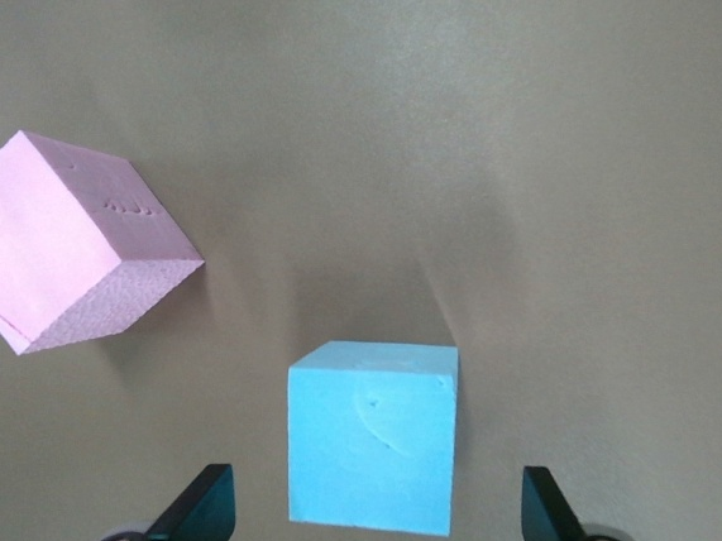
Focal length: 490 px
To grab the pink block at 94,252, should the gripper head right or left in the camera's view?
[a] right [b] left
[b]
If you index the photo as a matrix with rows counted from the top, does the light blue foam cube at 372,405 sit in an earlier row than the pink block at 94,252?
[a] yes [b] no
[b]
Which direction should the pink block at 94,252 be nudged, left or right, to bring it sideways toward the light blue foam cube at 372,405 in the picture?
[a] left [b] right
[b]
